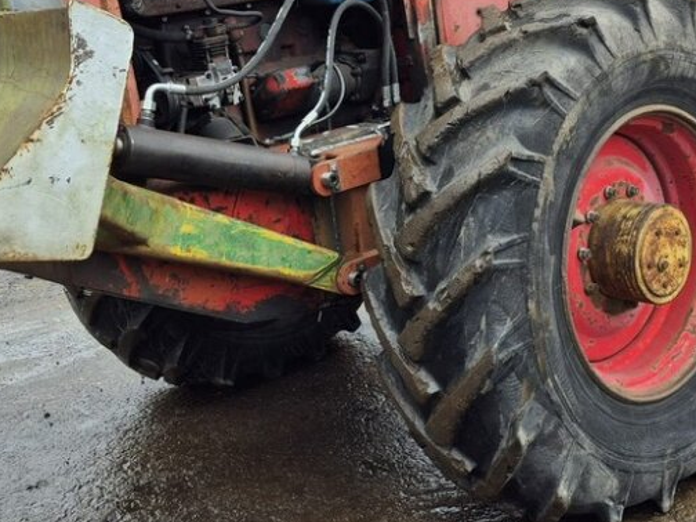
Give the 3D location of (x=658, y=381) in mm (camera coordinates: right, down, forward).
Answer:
(820, 317, 3178)

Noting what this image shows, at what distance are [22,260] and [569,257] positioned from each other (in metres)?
1.39

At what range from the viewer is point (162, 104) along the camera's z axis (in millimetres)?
3126

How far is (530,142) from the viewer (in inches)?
107

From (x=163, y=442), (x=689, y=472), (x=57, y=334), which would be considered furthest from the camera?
(x=57, y=334)

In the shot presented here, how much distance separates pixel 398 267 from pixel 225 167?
1.62 feet

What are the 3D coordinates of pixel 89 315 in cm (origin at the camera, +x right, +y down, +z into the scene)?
(-82, 17, 391)

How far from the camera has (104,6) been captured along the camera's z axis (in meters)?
2.98

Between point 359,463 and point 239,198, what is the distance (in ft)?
3.28

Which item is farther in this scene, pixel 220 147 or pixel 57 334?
pixel 57 334

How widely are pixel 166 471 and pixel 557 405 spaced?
1481mm

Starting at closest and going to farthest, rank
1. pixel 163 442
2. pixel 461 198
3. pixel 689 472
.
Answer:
pixel 461 198 < pixel 689 472 < pixel 163 442

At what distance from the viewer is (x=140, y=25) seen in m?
3.21

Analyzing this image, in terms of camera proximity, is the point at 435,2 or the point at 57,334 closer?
the point at 435,2

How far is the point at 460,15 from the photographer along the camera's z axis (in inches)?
136

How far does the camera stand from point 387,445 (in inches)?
149

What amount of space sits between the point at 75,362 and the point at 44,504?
1.33 m

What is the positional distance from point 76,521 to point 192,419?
2.38ft

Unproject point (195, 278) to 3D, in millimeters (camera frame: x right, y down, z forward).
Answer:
(-384, 40, 3069)

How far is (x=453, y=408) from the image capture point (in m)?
2.69

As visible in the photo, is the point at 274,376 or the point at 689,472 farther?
the point at 274,376

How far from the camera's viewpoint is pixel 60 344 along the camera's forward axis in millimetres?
5214

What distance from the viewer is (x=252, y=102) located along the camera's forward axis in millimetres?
3314
